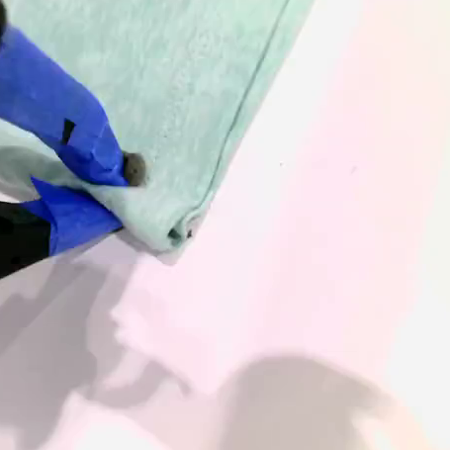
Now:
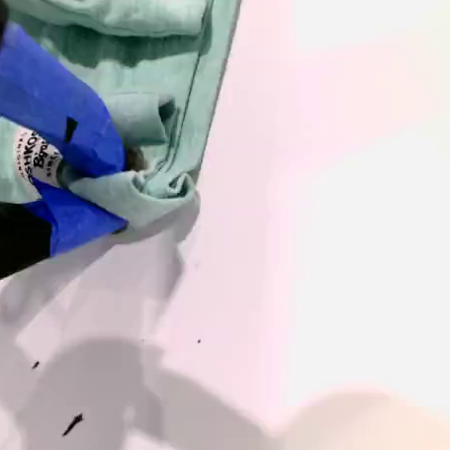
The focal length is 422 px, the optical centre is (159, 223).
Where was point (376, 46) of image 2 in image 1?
out of view
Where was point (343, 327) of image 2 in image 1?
out of view
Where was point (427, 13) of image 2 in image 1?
out of view
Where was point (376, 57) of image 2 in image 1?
out of view
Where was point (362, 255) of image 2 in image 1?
out of view
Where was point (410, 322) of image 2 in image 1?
out of view
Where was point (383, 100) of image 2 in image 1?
out of view
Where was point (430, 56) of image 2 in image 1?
out of view
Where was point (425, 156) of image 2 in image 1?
out of view
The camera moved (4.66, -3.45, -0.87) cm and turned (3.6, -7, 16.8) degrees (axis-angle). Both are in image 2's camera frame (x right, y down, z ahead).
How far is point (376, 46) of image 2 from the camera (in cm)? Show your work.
Match in image 1: out of view, so can't triangulate
Depth ≈ 9.2 cm
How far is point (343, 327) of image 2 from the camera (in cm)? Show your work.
Match in image 1: out of view, so can't triangulate
Depth ≈ 8.8 cm
